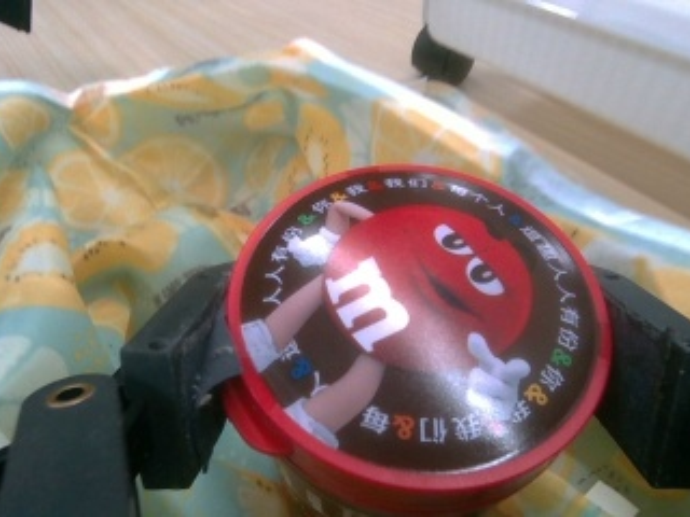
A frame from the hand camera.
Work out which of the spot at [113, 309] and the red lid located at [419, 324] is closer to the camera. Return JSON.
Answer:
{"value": "red lid located at [419, 324]"}
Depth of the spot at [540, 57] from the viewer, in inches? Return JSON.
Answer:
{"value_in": 8.4}
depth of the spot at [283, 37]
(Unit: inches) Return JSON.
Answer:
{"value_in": 14.5}
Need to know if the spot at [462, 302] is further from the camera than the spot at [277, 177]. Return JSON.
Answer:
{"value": false}
